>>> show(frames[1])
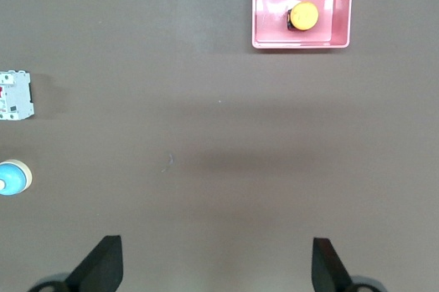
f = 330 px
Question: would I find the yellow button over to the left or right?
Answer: Right

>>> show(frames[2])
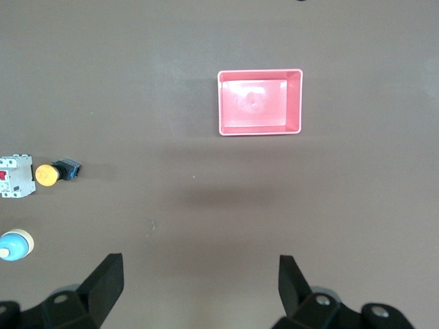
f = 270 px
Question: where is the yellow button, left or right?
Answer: Left

